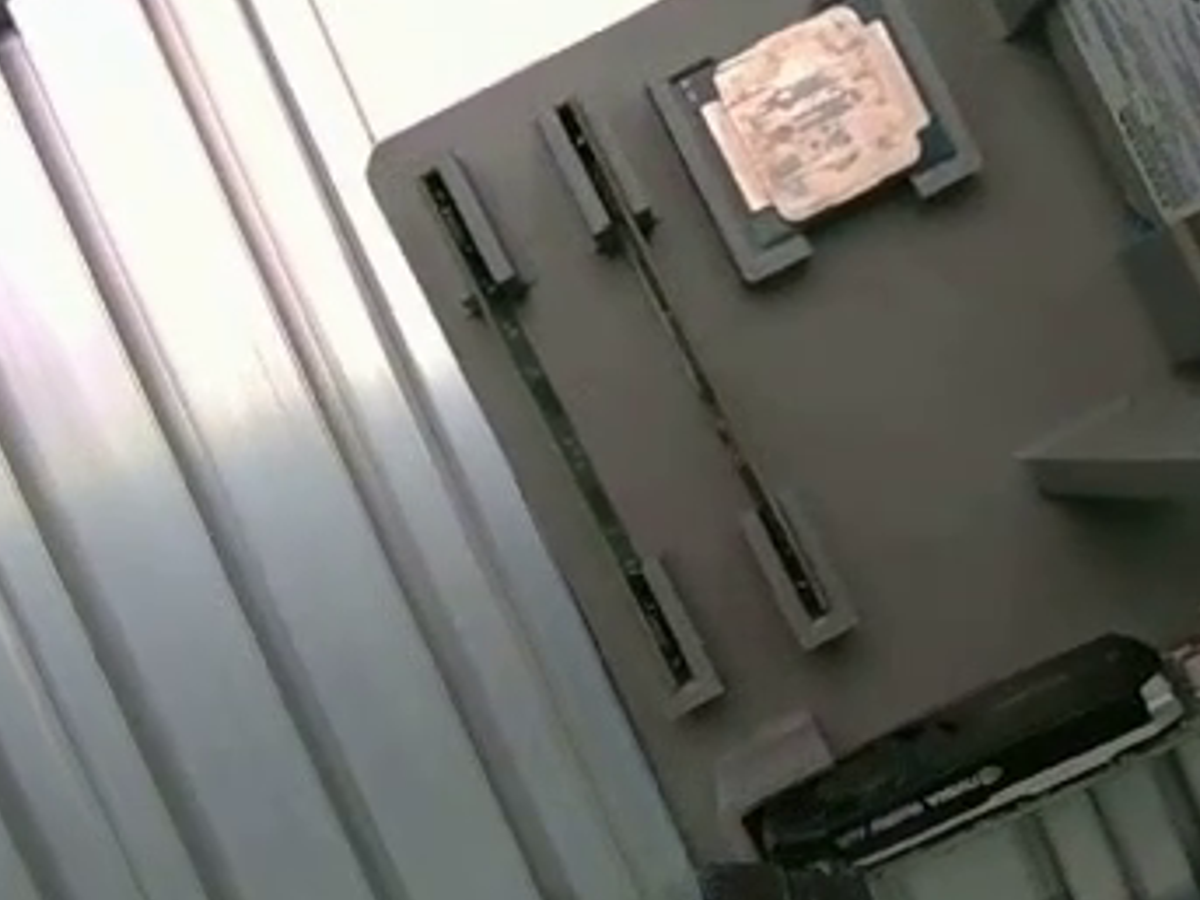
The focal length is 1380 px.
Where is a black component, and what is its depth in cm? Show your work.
Pixel: (1030, 733)
Edges: (762, 850), (1157, 679)
Apparent size = √((1157 − 762)² + (850 − 679)²) = 430 px
Real size ≈ 8.8 cm
Distance = focal length × real size ÷ apparent size = 1380 × 8.8 ÷ 430 = 28.2 cm
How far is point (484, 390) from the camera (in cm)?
34.7
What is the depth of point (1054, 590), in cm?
34.9
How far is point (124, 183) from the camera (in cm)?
35.2
